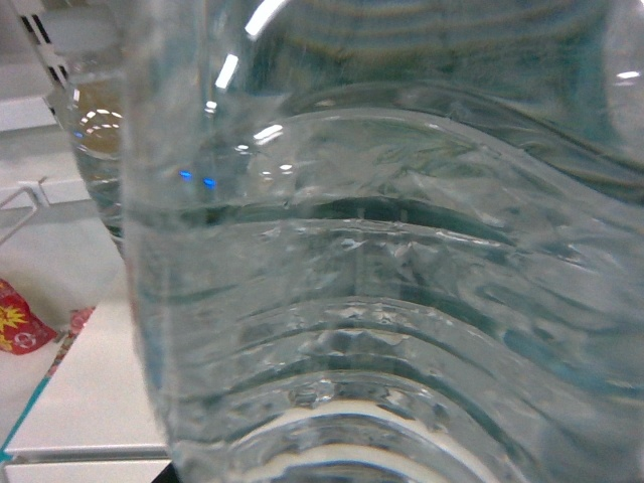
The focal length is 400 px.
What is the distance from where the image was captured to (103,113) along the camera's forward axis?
0.710 feet

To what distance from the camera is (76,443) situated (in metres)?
0.26

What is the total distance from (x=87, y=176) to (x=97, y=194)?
11 mm

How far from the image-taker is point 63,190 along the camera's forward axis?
49.5 centimetres

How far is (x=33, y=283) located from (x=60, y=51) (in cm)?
56.8

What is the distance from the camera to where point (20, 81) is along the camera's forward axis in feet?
1.46

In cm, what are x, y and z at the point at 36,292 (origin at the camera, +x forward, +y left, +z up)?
(64.4, 46.9, -6.8)

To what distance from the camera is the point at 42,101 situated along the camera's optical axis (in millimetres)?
434

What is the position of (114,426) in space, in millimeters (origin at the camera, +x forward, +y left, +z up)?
(267, 143, -118)

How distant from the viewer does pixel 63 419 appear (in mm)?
277

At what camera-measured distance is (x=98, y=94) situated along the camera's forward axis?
213 mm

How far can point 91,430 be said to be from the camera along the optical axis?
26.8cm

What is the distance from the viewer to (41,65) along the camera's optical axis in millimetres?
440

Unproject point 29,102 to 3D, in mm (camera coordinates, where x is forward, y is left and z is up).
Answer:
(435, 325, 161)

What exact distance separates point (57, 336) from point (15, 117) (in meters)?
0.39
